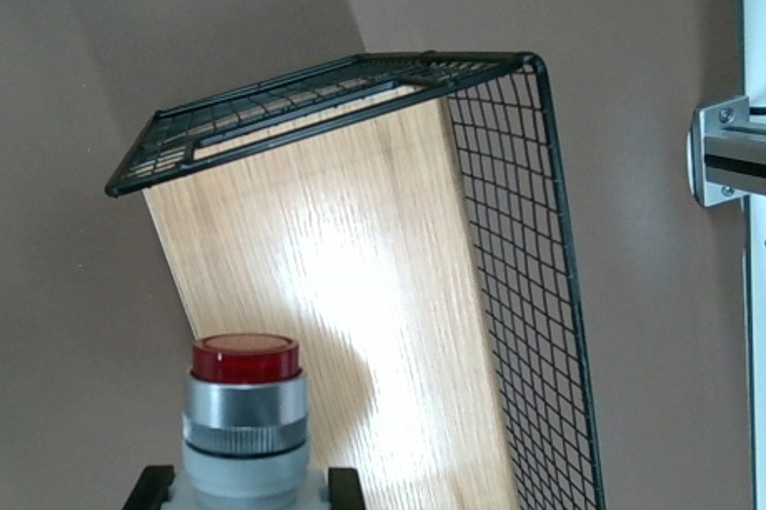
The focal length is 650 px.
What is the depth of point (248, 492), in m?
0.137
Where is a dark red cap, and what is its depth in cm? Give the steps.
Position in the image: (227, 357)
Endpoints: (193, 359), (298, 359)
Size in the image = 298 - 193 = 105 px
Physical size ≈ 2.4 cm
Distance from the camera = focal length × physical size / size in the image = 650 × 2.4 / 105 = 14.9 cm
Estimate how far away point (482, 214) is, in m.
0.506
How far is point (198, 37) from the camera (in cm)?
43.7
